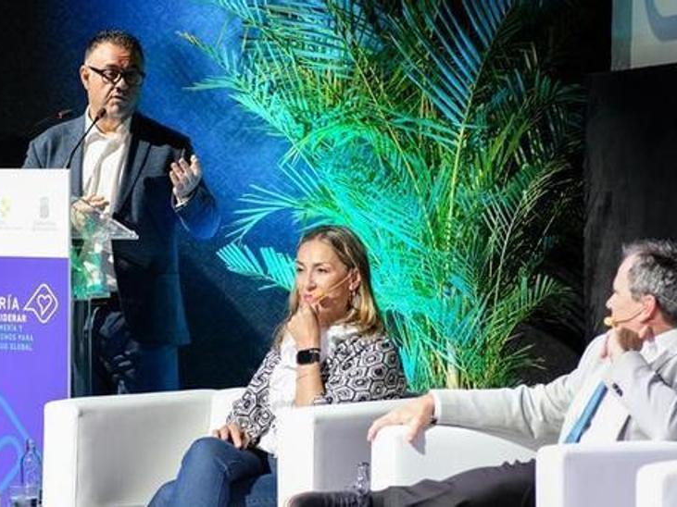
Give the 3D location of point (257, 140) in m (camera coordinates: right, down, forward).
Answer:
(-0.35, -0.49, 13.67)

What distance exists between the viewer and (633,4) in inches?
528

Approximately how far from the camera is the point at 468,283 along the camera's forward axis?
13.0 metres

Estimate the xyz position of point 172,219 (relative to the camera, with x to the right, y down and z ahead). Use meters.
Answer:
(-0.62, -0.13, 11.83)

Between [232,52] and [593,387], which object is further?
[232,52]

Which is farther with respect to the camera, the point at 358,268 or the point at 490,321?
the point at 490,321

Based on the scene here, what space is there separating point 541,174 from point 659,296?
5.32 m

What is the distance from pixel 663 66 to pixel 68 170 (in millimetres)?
3131

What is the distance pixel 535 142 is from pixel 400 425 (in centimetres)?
505

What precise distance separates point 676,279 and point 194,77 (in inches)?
228

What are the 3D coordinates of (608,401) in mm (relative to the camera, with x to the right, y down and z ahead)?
(692, 379, 8097)

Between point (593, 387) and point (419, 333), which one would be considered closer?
point (593, 387)

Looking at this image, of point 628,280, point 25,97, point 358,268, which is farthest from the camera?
point 25,97

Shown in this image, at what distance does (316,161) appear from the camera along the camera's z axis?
1298 cm

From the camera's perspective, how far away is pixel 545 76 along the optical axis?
43.5ft

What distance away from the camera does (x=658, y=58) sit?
42.9 feet

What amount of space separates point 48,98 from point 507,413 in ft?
15.4

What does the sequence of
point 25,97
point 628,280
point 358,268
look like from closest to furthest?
point 628,280, point 358,268, point 25,97

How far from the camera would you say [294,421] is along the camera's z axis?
8.74m

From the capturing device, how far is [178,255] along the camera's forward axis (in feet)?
43.0

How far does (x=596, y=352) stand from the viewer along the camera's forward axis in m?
8.46

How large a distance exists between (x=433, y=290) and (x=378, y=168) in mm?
550

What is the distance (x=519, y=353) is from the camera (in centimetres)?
1339
